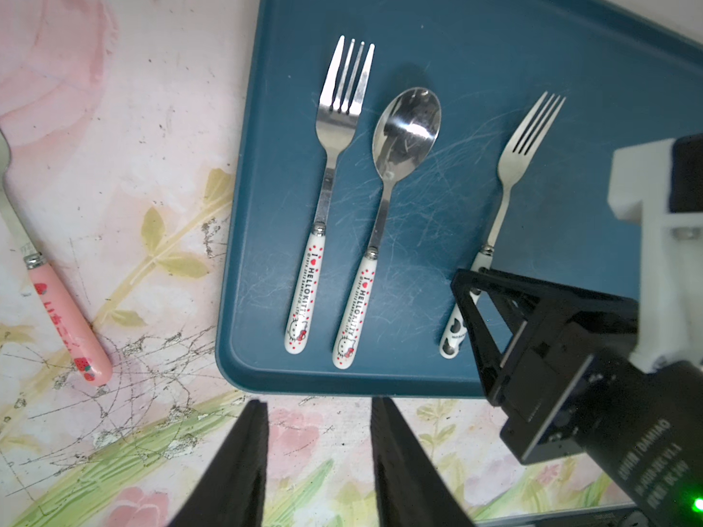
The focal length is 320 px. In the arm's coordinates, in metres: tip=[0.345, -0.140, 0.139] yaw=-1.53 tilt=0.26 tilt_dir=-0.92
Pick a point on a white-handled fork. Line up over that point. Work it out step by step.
White-handled fork: pixel (522, 146)
Going straight down, the gripper lands at: (281, 258)
Error right in the image ≈ 0.156 m
Error up in the image ≈ 0.063 m
Image right, in the arm's axes = (cos(yaw), sin(yaw)) = (cos(-1.53), sin(-1.53)) = (0.041, -0.999)
Image up, in the arm's axes = (-sin(yaw), cos(yaw)) = (0.999, 0.041)
Move = error right × image right + error up × image up = 0.156 × (0.041, -0.999) + 0.063 × (0.999, 0.041) = (0.069, -0.153) m
New position = tip + move = (0.345, -0.140) + (0.069, -0.153) = (0.414, -0.293) m
Length of the move = √(0.069² + (-0.153)²) = 0.168 m
Lined up already (within 0.02 m)? 0.168 ≥ 0.02, so no
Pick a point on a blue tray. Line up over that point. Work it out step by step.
Blue tray: pixel (477, 28)
Going straight down, the gripper lands at: (281, 258)
Error right in the image ≈ 0.115 m
Error up in the image ≈ 0.123 m
Image right, in the arm's axes = (cos(yaw), sin(yaw)) = (cos(-1.53), sin(-1.53)) = (0.041, -0.999)
Image up, in the arm's axes = (-sin(yaw), cos(yaw)) = (0.999, 0.041)
Move = error right × image right + error up × image up = 0.115 × (0.041, -0.999) + 0.123 × (0.999, 0.041) = (0.128, -0.110) m
New position = tip + move = (0.345, -0.140) + (0.128, -0.110) = (0.473, -0.250) m
Length of the move = √(0.128² + (-0.110)²) = 0.169 m
Lined up already (within 0.02 m)? 0.169 ≥ 0.02, so no
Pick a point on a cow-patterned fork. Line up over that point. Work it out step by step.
Cow-patterned fork: pixel (340, 108)
Going straight down, the gripper lands at: (281, 258)
Error right in the image ≈ 0.035 m
Error up in the image ≈ 0.084 m
Image right, in the arm's axes = (cos(yaw), sin(yaw)) = (cos(-1.53), sin(-1.53)) = (0.041, -0.999)
Image up, in the arm's axes = (-sin(yaw), cos(yaw)) = (0.999, 0.041)
Move = error right × image right + error up × image up = 0.035 × (0.041, -0.999) + 0.084 × (0.999, 0.041) = (0.085, -0.032) m
New position = tip + move = (0.345, -0.140) + (0.085, -0.032) = (0.430, -0.172) m
Length of the move = √(0.085² + (-0.032)²) = 0.091 m
Lined up already (within 0.02 m)? 0.091 ≥ 0.02, so no
